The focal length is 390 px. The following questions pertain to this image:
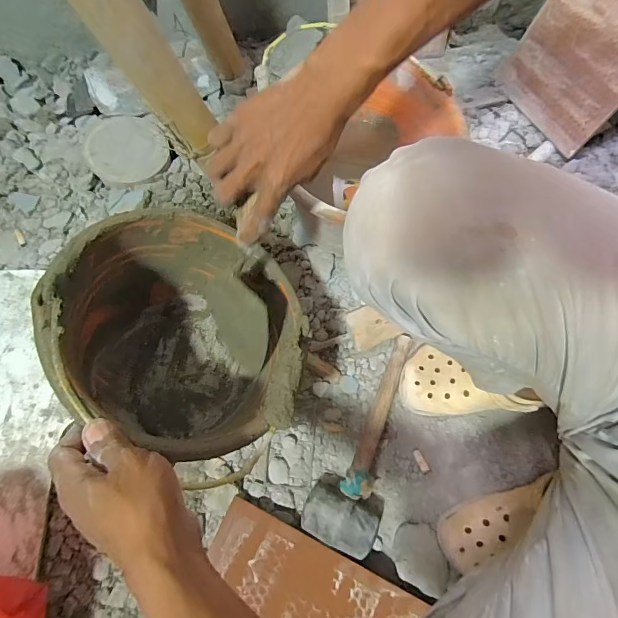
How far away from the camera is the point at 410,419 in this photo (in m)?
0.593

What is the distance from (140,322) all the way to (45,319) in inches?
9.36

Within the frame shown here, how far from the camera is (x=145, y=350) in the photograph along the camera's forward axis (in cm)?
57.0

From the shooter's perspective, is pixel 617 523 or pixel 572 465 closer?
pixel 617 523

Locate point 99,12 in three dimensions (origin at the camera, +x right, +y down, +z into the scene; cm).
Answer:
(-20.3, -28.8, 38.0)

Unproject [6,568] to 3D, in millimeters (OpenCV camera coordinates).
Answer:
(-371, 318, 479)

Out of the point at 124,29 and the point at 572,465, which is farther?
the point at 124,29

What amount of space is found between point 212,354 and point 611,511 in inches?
17.31

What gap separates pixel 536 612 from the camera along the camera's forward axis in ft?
0.763

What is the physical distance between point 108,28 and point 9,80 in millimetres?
711

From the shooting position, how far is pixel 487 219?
0.656 feet

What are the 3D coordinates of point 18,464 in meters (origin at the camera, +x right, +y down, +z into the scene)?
(-0.389, 0.208, 0.524)

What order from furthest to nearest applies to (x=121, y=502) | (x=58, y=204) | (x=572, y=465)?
(x=58, y=204), (x=572, y=465), (x=121, y=502)

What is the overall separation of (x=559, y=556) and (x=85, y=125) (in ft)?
3.326

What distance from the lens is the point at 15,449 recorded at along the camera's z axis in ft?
1.741

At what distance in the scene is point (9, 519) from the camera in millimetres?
500

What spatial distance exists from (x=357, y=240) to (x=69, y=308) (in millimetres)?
340

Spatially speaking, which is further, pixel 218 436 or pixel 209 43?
pixel 209 43

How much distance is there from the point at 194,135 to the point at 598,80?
26.06 inches

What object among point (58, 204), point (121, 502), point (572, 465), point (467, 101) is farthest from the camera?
point (467, 101)

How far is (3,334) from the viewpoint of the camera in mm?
586

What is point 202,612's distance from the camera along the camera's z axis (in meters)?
0.200

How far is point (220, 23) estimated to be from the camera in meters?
0.731
